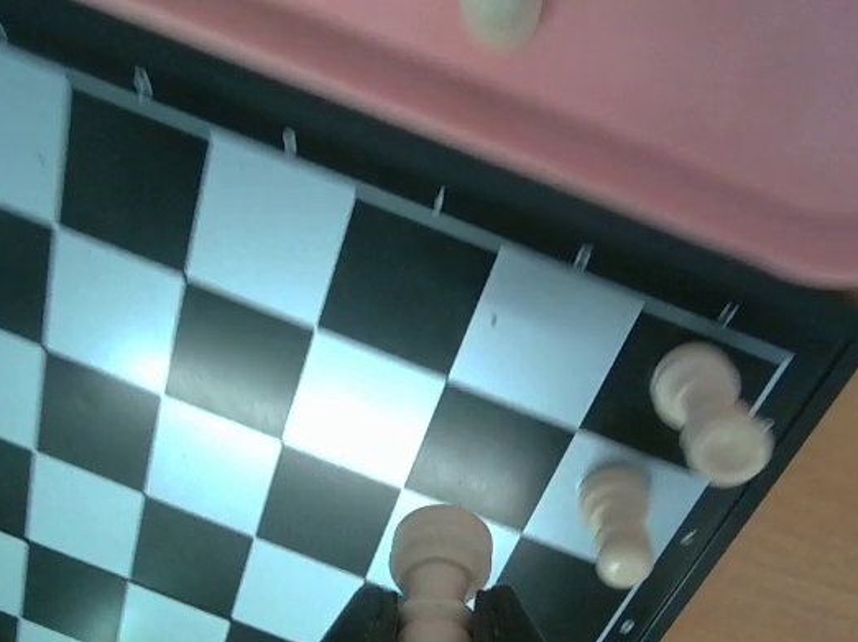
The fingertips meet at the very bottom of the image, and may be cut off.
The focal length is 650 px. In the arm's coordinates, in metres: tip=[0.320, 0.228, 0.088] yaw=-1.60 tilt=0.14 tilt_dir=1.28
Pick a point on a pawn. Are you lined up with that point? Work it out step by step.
Pawn: pixel (442, 545)
Spot straight below the gripper: (438, 621)
Offset right in the image ~ -0.001 m
Offset up in the image ~ 0.004 m
Image right, in the arm's axes = (cos(yaw), sin(yaw)) = (cos(-1.60), sin(-1.60)) = (-0.029, -1.000)
Image up, in the arm's axes = (-sin(yaw), cos(yaw)) = (1.000, -0.029)
Move = offset right * image right + offset up * image up = -0.001 * (-0.029, -1.000) + 0.004 * (1.000, -0.029) = (0.004, 0.001) m
New position = tip + move = (0.320, 0.228) + (0.004, 0.001) = (0.324, 0.229) m
Length of the move = sqrt(0.004**2 + 0.001**2) = 0.004 m
Lined up (within 0.02 m)? 0.004 < 0.02, so yes
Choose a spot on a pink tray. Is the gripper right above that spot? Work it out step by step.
Pink tray: pixel (779, 132)
Spot straight below the gripper: (438, 621)
Offset right in the image ~ 0.058 m
Offset up in the image ~ 0.066 m
Image right, in the arm's axes = (cos(yaw), sin(yaw)) = (cos(-1.60), sin(-1.60)) = (-0.029, -1.000)
Image up, in the arm's axes = (-sin(yaw), cos(yaw)) = (1.000, -0.029)
Move = offset right * image right + offset up * image up = 0.058 * (-0.029, -1.000) + 0.066 * (1.000, -0.029) = (0.064, -0.060) m
New position = tip + move = (0.320, 0.228) + (0.064, -0.060) = (0.384, 0.168) m
Length of the move = sqrt(0.064**2 + (-0.060)**2) = 0.088 m
Lined up (within 0.02 m)? 0.088 >= 0.02, so no
